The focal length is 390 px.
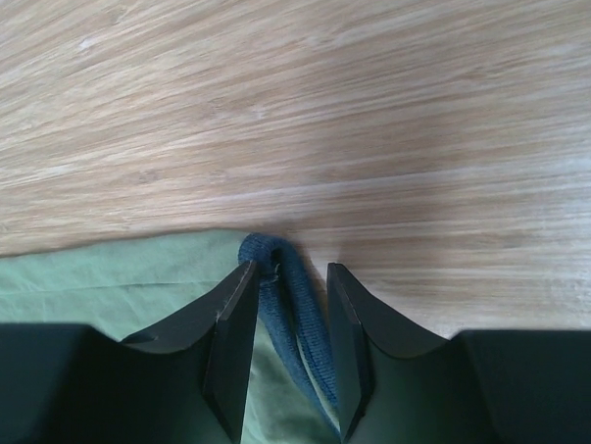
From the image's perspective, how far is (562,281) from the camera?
0.387ft

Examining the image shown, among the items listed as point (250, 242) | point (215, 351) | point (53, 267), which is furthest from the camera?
point (53, 267)

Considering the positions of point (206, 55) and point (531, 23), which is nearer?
point (531, 23)

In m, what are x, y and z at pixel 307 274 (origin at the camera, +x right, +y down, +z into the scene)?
(0.005, 0.022, 0.159)

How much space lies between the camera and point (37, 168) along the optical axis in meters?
0.217

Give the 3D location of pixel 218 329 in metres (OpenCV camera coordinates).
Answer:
(-0.016, 0.023, 0.081)

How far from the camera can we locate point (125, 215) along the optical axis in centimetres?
19.7

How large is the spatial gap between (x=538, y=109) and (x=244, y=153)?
0.100 metres

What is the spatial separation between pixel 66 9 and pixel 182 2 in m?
0.066

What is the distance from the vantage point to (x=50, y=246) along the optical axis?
0.781 ft

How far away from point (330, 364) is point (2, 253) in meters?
0.248

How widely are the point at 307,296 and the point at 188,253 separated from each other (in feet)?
0.207

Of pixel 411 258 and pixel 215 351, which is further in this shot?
pixel 411 258

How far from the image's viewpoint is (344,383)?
0.094m

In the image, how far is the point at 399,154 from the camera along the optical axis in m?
0.127

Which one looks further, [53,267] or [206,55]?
[53,267]

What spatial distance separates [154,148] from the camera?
173mm

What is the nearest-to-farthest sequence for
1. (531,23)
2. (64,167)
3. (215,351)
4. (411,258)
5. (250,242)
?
(215,351)
(531,23)
(411,258)
(250,242)
(64,167)

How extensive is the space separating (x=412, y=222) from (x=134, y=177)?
131mm

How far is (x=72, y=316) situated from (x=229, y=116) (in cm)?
18.1

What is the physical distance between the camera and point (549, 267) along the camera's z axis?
0.388 feet

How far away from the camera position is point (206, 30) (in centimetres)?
14.2

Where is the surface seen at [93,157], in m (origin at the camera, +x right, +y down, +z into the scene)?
(-0.102, -0.033, 0.193)
